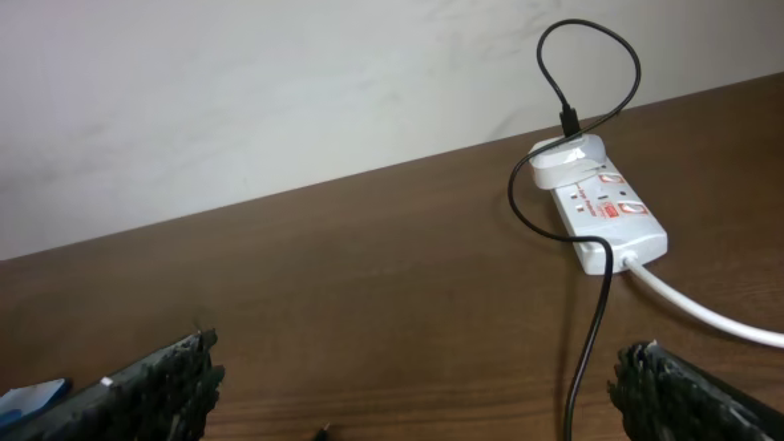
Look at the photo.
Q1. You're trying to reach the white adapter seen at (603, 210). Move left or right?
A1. That's right.

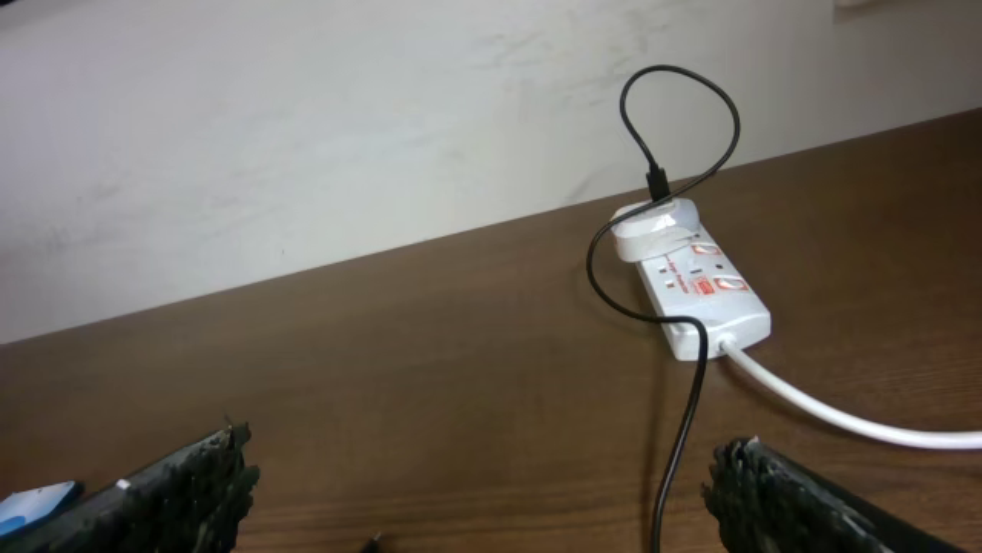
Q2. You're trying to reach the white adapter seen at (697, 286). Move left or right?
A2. That's right.

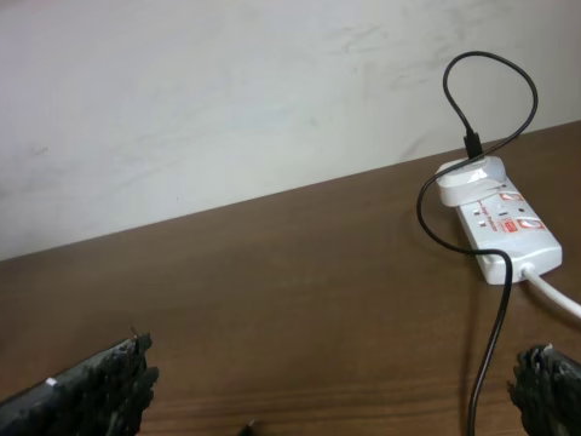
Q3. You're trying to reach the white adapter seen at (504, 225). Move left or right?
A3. That's right.

